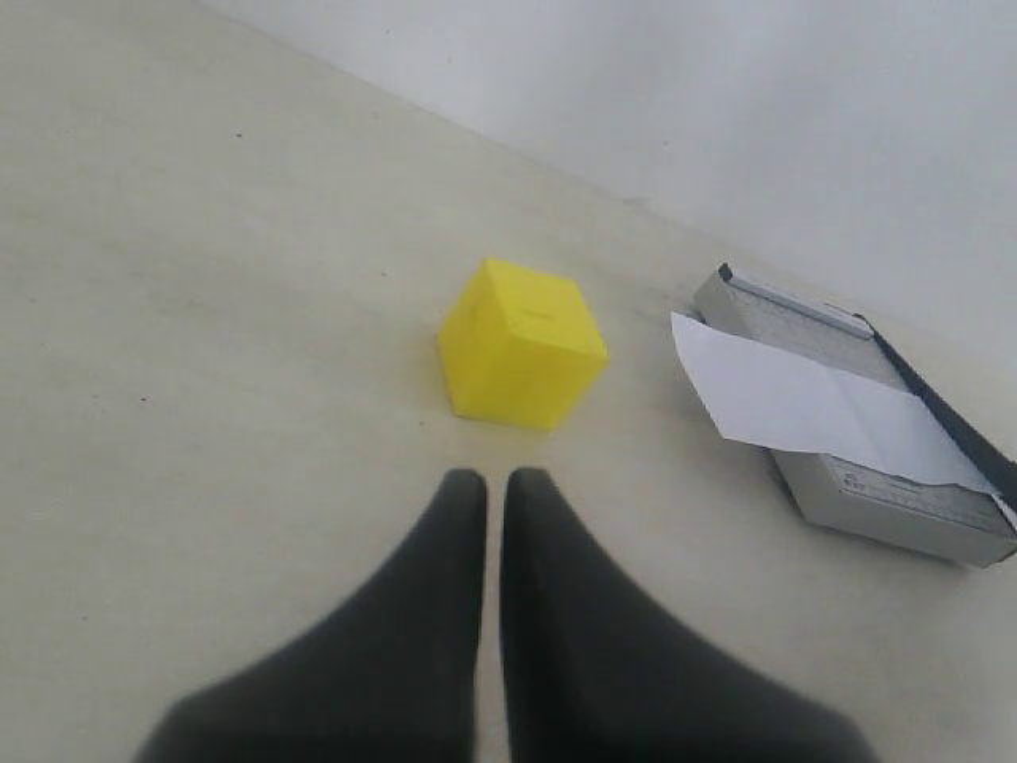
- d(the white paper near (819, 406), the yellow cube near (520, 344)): 27.3 cm.
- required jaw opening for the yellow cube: 9.1 cm.
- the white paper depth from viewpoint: 53.2 cm.
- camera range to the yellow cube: 36.5 cm.
